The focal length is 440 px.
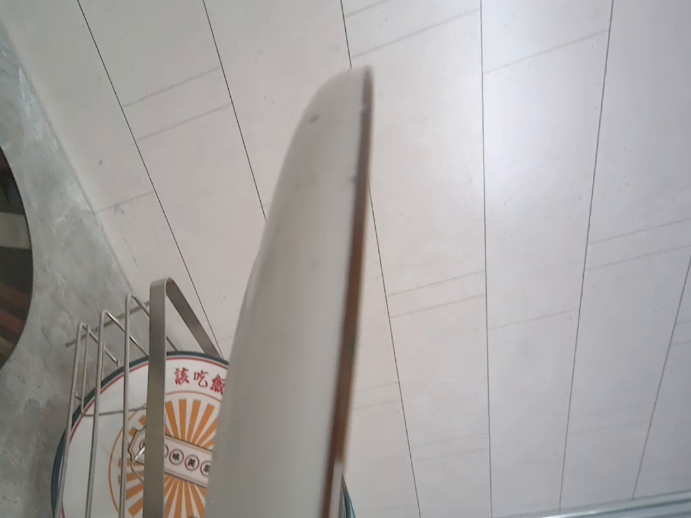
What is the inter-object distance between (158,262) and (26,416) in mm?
311

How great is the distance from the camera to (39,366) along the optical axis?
0.29 metres

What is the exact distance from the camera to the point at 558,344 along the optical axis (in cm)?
76.1

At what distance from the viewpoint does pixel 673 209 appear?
681 millimetres

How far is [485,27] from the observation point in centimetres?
52.7

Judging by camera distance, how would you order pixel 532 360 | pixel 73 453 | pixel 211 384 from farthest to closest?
pixel 532 360, pixel 211 384, pixel 73 453

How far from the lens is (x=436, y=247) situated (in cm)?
64.1

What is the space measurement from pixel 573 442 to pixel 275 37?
0.80m

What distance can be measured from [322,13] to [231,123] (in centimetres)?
14.0

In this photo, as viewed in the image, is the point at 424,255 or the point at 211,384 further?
the point at 424,255

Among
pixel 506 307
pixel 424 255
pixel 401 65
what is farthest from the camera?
pixel 506 307

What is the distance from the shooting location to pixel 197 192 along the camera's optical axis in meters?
0.53

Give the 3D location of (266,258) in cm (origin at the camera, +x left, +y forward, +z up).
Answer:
(1.4, 7.4, 0.0)

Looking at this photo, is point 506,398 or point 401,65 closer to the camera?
point 401,65

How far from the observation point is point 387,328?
2.259 feet

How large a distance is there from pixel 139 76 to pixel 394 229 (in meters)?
0.36

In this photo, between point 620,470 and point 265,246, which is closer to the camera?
point 265,246

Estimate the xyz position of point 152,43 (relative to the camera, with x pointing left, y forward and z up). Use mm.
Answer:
(205, 444, 217)

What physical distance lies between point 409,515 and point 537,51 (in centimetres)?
77.9

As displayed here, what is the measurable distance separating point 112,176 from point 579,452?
88.9 centimetres

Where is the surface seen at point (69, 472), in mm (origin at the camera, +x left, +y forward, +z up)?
(194, 264, -143)

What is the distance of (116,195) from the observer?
1.644 ft

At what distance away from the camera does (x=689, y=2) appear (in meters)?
0.56
